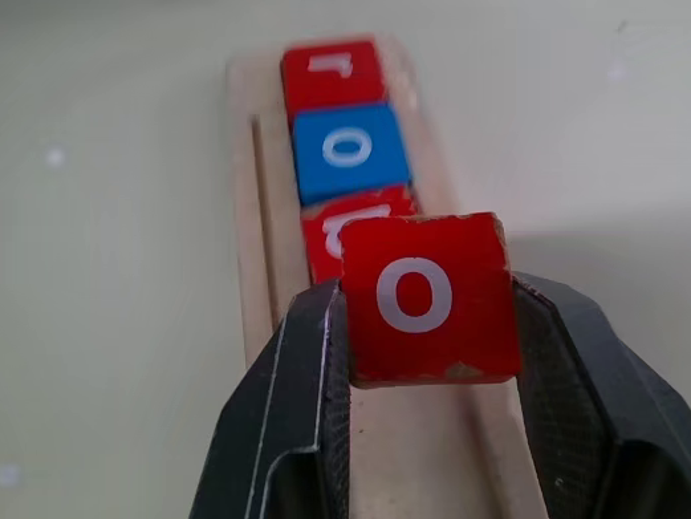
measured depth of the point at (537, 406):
8.1 centimetres
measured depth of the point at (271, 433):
6.1 centimetres
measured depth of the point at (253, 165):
15.5 centimetres
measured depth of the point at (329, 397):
6.7 centimetres
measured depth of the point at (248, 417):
6.4 centimetres
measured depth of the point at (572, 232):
14.1 centimetres
